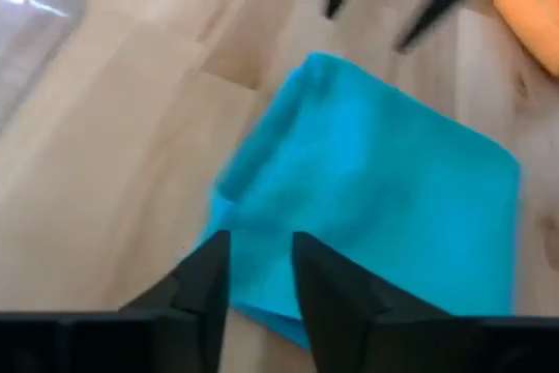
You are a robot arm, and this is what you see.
the yellow towel at 534,17 up/down from approach axis (gripper frame) - up 9 centimetres
gripper advance to level with the yellow towel at 534,17 - 20 centimetres
the teal blue microfiber towel at 356,170 side relative to gripper (left/right) - right
the yellow towel at 534,17 horizontal side vs hand - right
approach-axis distance from the jaw tips to the teal blue microfiber towel at 356,170 - 7 centimetres
